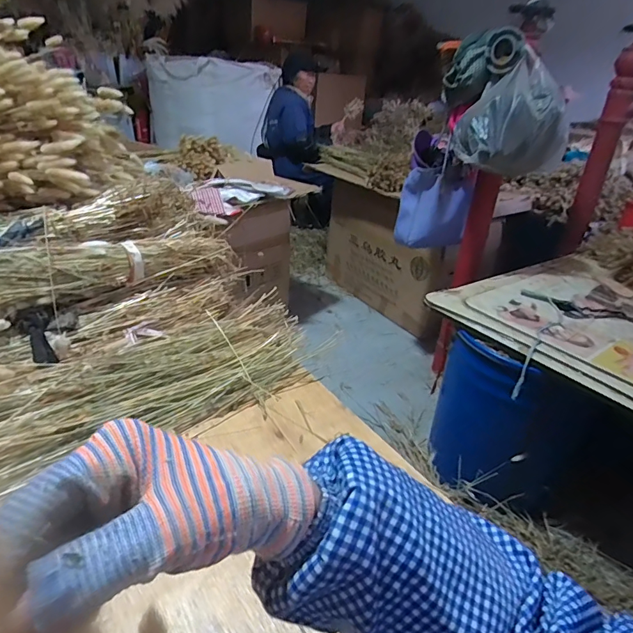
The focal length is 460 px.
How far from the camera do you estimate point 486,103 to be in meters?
1.205

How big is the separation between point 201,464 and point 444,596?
5.89 inches

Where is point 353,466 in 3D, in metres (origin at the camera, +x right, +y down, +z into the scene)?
(0.020, 0.082, 0.248)

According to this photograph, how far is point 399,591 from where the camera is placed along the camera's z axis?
0.237 meters

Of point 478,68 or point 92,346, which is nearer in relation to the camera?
point 92,346

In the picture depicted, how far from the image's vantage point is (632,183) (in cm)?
226.8

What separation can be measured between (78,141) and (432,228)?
1179mm

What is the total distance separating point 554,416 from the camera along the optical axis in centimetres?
97.2

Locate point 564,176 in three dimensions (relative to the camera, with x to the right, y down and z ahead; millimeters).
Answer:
(1164, -658, 2133)

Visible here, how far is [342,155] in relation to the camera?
2.296 meters

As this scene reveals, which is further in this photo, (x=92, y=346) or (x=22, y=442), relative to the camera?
(x=92, y=346)

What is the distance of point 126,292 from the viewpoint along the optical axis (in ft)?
2.515

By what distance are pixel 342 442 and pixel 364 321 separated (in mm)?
1773

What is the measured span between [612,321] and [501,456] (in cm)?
45.0

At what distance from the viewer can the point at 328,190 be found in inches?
90.13

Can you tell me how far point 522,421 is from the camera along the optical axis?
1.023 m

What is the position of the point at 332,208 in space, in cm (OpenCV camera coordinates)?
(8.1, -55.4, 234.1)

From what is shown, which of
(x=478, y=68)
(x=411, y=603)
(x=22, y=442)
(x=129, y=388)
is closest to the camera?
(x=411, y=603)

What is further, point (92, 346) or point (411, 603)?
point (92, 346)

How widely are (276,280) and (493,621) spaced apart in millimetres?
1663

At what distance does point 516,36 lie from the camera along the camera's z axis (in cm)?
121.1

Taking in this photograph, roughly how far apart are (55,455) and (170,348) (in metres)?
0.219

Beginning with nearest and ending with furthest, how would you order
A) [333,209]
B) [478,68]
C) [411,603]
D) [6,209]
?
[411,603]
[6,209]
[478,68]
[333,209]
